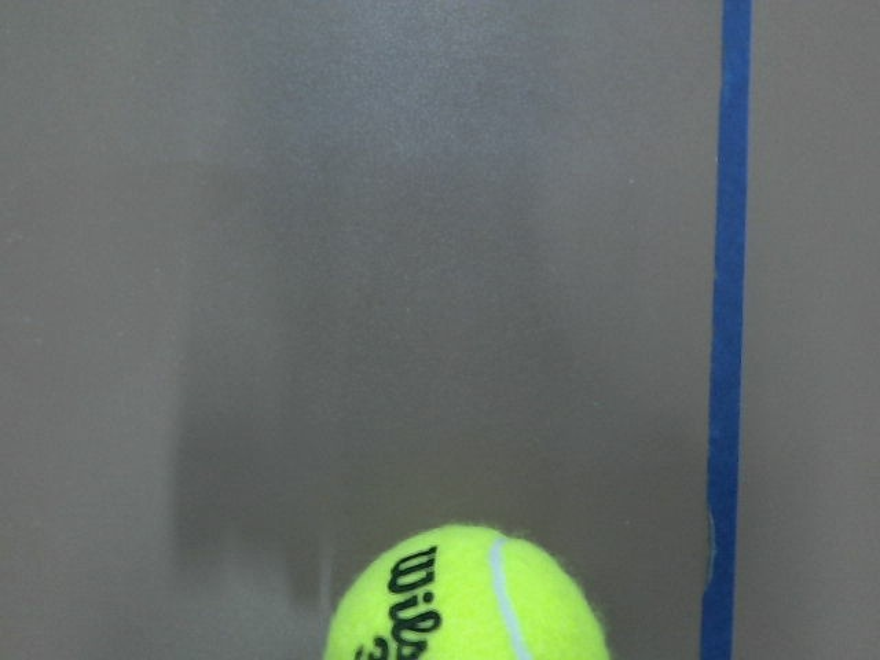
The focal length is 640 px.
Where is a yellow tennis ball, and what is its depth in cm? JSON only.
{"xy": [468, 598], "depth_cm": 13.3}
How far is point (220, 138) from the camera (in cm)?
19.5
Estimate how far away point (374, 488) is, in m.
0.191
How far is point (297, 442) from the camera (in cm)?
19.0
